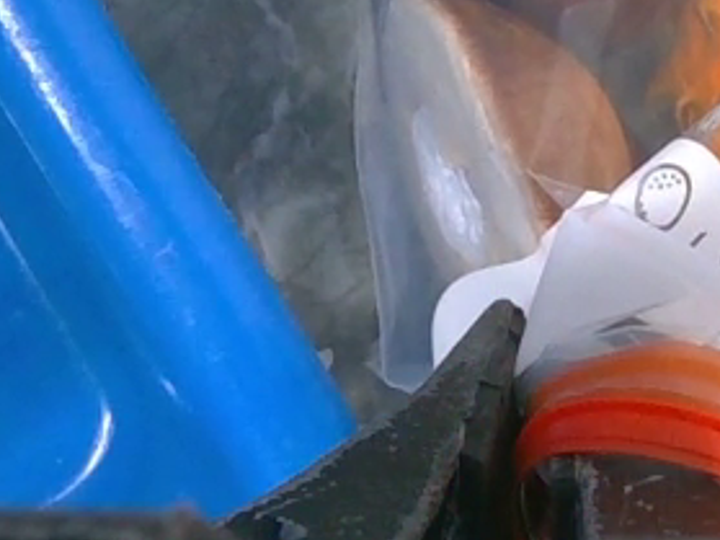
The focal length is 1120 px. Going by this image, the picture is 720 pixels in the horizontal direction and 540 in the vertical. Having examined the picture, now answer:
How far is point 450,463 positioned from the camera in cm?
9.1

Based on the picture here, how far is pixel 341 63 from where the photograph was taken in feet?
0.954

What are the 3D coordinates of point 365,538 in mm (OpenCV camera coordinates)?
(1, 18, 77)

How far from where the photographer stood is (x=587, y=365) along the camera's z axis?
4.52 inches

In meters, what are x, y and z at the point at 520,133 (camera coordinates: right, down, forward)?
(0.026, -0.022, 0.180)

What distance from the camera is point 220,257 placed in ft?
0.534

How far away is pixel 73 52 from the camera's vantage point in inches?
6.30

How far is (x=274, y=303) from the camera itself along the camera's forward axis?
0.545 feet

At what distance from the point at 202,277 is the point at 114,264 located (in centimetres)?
1.2

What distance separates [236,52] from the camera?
287 millimetres

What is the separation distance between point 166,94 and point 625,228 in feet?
0.561

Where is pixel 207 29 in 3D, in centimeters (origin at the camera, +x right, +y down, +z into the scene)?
(-3.6, -6.0, 28.6)

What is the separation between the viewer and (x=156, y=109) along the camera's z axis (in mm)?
164

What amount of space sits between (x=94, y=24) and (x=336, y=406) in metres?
0.063

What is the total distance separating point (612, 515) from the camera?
3.12 inches

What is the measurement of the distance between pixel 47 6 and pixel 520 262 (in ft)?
0.242
